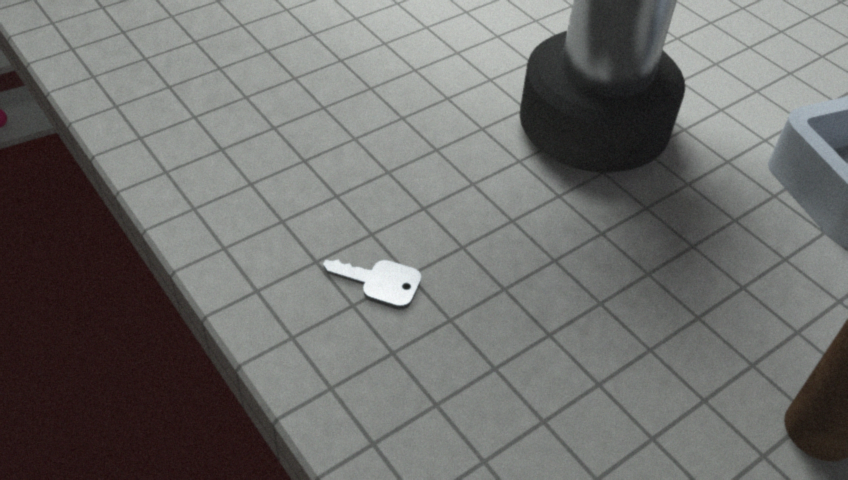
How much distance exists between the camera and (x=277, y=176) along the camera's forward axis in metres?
0.39

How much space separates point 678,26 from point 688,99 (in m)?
0.07

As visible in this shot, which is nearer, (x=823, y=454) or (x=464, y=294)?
(x=823, y=454)

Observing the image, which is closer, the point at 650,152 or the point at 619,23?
the point at 619,23

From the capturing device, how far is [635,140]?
1.259 feet

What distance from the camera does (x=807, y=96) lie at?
44.7 centimetres

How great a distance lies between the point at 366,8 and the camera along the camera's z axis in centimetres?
48.3

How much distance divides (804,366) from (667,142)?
12.2 centimetres

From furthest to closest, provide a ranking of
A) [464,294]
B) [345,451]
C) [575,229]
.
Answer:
[575,229] > [464,294] > [345,451]

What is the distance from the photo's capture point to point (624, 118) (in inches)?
14.80

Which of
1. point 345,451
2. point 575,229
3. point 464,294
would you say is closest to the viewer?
point 345,451

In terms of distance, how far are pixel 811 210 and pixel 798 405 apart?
116 millimetres

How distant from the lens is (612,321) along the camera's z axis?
0.34 meters

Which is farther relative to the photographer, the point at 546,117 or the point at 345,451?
the point at 546,117

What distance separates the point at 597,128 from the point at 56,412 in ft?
3.80

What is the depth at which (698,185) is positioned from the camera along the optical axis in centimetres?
39.9

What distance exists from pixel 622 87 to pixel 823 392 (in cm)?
15.5

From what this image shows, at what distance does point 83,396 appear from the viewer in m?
1.32

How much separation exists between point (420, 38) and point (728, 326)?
8.76 inches

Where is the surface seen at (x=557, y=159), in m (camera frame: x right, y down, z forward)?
(0.061, -0.037, 0.399)

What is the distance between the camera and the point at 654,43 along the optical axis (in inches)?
14.47

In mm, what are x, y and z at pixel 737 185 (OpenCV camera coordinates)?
(143, -25, 400)

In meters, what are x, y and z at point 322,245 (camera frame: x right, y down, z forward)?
(-0.042, 0.002, 0.364)
